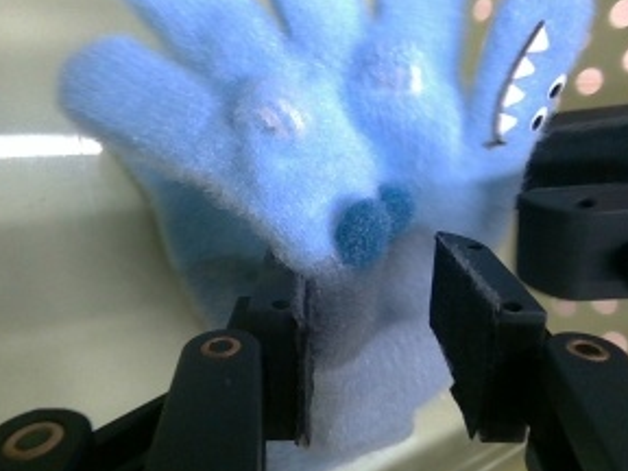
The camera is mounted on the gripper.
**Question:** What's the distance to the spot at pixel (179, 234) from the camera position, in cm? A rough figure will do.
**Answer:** That's 14 cm.

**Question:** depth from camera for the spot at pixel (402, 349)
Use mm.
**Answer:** 122 mm from the camera.

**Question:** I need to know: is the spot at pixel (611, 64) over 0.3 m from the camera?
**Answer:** no

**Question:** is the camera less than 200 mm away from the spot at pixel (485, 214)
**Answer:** yes

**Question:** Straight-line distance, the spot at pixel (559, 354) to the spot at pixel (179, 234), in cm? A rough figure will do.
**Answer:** It comes to 11 cm.

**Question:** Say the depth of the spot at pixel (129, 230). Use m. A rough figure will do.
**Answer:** It's 0.14 m away.

